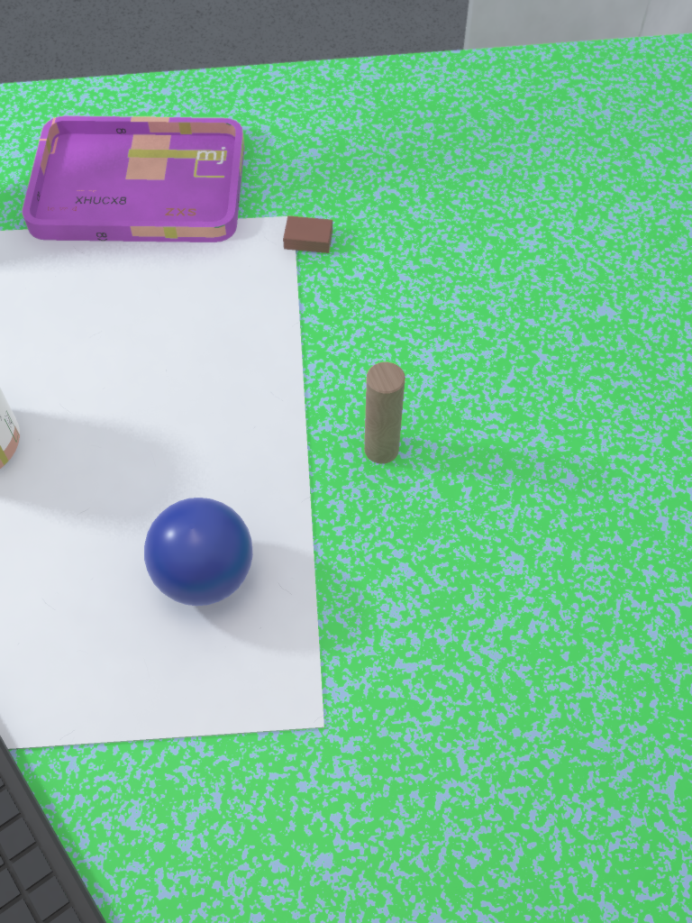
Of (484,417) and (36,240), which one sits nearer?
(484,417)

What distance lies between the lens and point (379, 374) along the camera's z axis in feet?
2.098

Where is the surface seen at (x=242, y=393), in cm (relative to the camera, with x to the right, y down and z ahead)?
(-7.4, -4.9, 73.5)

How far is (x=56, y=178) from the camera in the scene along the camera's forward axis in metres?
0.842

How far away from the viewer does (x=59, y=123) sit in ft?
2.816

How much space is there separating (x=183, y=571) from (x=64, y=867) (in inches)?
6.77

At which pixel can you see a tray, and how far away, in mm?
(136,179), 841 mm

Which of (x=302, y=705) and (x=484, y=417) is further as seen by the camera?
(x=484, y=417)

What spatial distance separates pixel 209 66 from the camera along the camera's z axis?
6.560 feet

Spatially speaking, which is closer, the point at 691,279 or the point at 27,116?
the point at 691,279

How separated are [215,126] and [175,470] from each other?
1.080 feet

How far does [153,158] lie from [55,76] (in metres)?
1.297

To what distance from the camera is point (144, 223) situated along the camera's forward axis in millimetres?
797

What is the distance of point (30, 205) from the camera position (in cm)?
80.6

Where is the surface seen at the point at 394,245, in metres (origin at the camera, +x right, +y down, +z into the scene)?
(0.038, -0.171, 0.811)

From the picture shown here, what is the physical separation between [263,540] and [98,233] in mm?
299

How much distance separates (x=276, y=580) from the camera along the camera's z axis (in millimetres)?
659

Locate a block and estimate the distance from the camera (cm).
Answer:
(308, 234), 79.7 cm

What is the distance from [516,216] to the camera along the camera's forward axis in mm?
827
